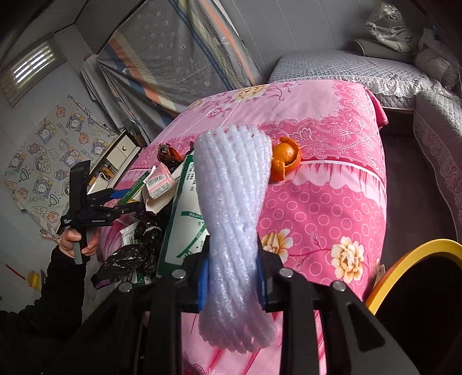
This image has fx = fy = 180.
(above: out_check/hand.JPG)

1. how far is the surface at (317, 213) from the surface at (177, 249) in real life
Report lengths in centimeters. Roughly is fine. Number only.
17
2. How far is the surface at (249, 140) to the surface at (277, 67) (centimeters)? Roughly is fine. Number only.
135
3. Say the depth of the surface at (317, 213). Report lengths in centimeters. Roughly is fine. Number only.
20
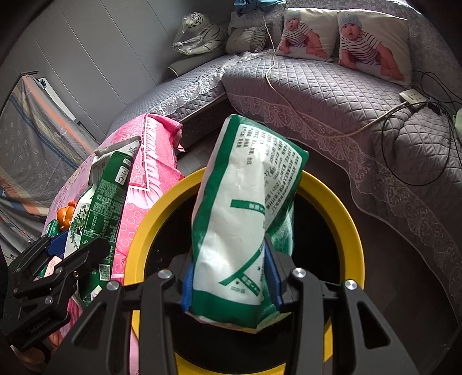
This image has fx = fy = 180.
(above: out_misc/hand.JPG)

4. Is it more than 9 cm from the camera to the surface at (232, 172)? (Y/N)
Y
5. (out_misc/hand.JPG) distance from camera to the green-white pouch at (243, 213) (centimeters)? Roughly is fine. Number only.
10
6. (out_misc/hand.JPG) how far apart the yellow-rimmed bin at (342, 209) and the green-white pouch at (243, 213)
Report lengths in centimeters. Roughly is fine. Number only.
11
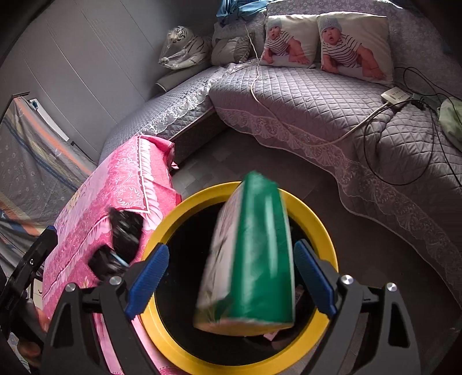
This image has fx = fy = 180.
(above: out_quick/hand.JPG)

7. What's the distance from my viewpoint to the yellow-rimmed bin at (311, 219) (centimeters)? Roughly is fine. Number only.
18
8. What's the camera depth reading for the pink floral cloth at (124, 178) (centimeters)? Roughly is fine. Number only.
40
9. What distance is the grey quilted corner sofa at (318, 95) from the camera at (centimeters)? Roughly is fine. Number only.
48
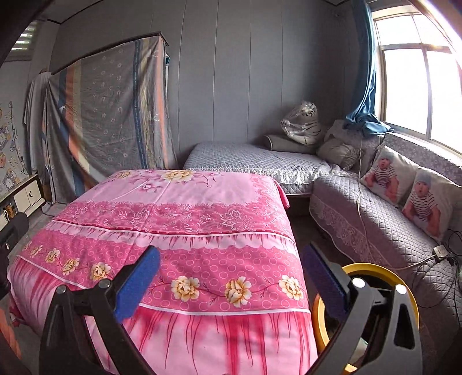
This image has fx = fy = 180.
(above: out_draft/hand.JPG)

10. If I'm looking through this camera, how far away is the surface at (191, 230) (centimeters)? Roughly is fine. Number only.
39
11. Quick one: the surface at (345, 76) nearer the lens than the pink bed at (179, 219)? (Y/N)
N
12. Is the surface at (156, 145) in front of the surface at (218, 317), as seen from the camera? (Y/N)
N
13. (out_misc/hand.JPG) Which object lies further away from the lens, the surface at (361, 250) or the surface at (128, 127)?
surface at (128, 127)
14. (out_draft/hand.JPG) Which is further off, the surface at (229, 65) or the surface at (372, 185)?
surface at (229, 65)
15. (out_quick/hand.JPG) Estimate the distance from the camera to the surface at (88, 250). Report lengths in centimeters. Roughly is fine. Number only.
28
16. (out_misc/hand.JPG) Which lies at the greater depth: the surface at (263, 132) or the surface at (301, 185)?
surface at (301, 185)
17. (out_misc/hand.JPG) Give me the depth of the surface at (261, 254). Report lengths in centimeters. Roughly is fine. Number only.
9
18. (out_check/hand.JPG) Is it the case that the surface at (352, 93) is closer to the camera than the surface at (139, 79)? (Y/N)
Y
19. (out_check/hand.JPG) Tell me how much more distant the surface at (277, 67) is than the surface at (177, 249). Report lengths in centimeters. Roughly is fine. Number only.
86
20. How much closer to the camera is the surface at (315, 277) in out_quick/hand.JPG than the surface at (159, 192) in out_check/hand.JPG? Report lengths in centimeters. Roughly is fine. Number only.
16
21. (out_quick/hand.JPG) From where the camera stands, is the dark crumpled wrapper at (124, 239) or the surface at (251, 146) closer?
dark crumpled wrapper at (124, 239)
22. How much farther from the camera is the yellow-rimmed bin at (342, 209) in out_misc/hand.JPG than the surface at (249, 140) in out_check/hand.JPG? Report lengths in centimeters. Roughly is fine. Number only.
3
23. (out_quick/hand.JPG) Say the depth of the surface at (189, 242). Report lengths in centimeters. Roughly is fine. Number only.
28
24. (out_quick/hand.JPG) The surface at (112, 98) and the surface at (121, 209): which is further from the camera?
surface at (112, 98)
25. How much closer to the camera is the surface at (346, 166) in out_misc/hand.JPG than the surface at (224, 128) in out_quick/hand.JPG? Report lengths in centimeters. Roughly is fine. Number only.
75
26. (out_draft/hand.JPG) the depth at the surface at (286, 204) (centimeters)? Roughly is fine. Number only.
78
